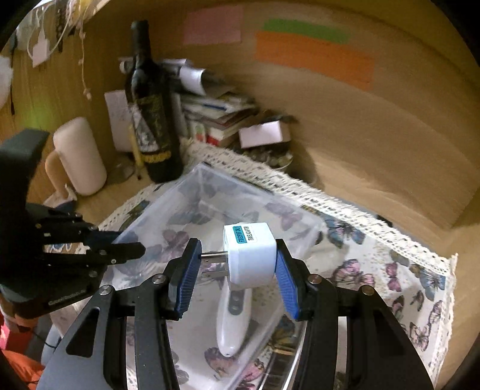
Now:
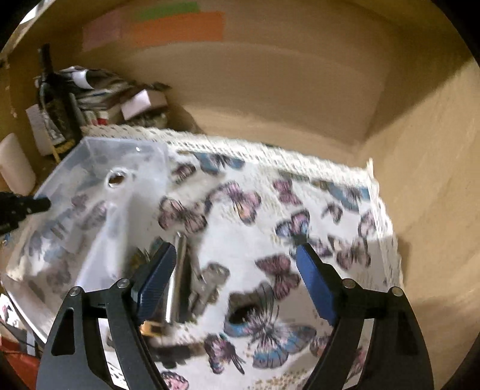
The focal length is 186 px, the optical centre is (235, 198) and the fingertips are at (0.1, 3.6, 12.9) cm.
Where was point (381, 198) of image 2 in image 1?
[454, 293]
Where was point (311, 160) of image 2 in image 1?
[415, 245]
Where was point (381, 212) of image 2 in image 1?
[449, 306]
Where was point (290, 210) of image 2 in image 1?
[392, 296]
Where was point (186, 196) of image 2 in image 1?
[315, 270]
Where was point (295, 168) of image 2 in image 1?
[401, 249]
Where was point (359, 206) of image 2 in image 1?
[435, 294]
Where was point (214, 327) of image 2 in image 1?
out of view
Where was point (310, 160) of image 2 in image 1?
[415, 245]
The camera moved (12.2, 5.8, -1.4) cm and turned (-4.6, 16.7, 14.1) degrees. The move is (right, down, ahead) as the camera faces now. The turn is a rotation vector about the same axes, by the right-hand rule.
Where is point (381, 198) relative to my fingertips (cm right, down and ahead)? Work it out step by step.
In image 1: (454, 293)
Lens distortion: too large to triangulate
Estimated depth ≈ 23.6 cm
Right of the camera ≈ 24.3 cm
Down from the camera ≈ -0.1 cm
From the fingertips = (right, down, depth) - fingertips = (24.3, -0.1, 23.6) - (0.1, 3.6, 12.9) = (24.2, -3.7, 10.7) cm
Between the fingers? no
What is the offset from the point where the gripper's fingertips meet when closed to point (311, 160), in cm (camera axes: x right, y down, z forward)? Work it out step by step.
In image 1: (415, 245)
Lens distortion: too large to triangulate
Estimated depth ≈ 30.4 cm
Right of the camera ≈ 13.6 cm
Down from the camera ≈ -6.8 cm
From the fingertips = (right, down, depth) - fingertips = (13.6, -6.8, 30.4) - (0.1, 3.6, 12.9) = (13.5, -10.4, 17.5) cm
Between the fingers? no
